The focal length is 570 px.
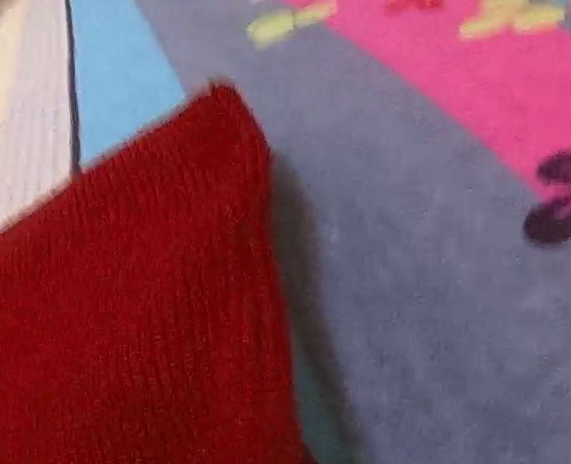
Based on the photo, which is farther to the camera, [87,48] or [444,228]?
[87,48]

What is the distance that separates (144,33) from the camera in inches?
24.46

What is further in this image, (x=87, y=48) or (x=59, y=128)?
(x=87, y=48)

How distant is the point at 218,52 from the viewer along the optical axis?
491 mm

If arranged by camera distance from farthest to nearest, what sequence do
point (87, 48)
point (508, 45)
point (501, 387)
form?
point (87, 48)
point (508, 45)
point (501, 387)

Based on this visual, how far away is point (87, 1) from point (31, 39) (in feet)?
0.380

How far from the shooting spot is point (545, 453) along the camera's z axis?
0.168 m

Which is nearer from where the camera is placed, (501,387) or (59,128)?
(501,387)

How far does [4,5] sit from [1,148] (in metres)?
1.458

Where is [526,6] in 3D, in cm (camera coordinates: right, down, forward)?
(16.7, -16.7, 36.4)

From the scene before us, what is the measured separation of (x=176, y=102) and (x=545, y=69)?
0.276 metres

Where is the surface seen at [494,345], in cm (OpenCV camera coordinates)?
(7.8, 4.0, 20.3)

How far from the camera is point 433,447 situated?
18.5cm

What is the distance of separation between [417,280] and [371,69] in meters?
0.184

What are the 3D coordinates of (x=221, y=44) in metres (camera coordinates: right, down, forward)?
(-0.056, -0.171, 0.501)

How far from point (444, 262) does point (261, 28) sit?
0.332 meters

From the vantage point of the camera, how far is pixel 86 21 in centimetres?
79.6

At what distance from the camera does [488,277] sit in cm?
22.4

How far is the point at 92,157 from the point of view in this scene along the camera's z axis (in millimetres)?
447

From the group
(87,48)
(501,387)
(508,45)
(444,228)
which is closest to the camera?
(501,387)

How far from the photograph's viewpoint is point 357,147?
1.030 feet

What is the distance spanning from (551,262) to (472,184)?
6.0cm

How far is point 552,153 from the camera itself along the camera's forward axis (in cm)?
25.7
